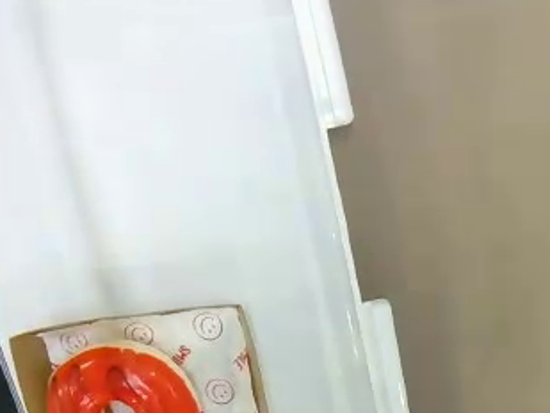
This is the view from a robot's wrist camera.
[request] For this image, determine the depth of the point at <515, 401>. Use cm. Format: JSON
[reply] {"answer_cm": 38.2}
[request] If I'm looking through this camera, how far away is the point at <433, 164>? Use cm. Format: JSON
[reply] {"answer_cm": 36.3}
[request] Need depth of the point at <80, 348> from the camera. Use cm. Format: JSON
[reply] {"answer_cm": 36.3}
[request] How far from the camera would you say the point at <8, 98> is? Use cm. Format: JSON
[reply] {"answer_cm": 35.9}
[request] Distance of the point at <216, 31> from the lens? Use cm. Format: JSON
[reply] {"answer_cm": 35.0}
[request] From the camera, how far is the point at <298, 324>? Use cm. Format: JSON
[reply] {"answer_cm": 37.4}
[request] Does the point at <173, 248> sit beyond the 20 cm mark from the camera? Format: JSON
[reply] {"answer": true}
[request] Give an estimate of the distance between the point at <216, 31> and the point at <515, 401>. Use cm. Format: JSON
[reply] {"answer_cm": 29.1}
